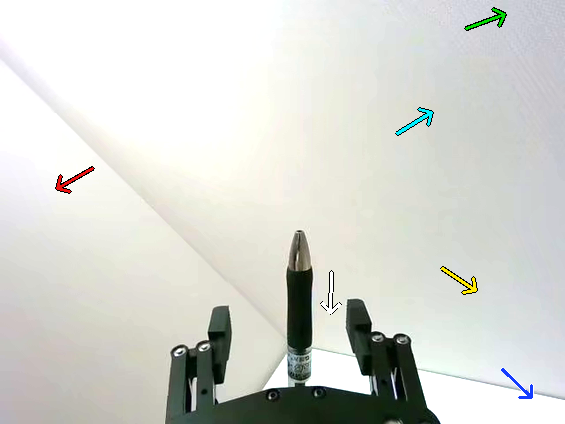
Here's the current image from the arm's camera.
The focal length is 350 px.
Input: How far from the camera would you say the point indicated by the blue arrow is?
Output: About 42.4 cm
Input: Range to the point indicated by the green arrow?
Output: About 18.2 cm
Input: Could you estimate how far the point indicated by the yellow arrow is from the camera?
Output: About 35.2 cm
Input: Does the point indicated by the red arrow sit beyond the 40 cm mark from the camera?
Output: Yes
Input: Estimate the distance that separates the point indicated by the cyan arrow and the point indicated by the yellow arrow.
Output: About 20.6 cm
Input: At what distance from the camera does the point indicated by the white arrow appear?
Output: About 63.3 cm
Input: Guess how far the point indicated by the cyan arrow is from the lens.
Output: About 24.6 cm
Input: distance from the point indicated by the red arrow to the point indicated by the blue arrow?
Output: About 86.5 cm
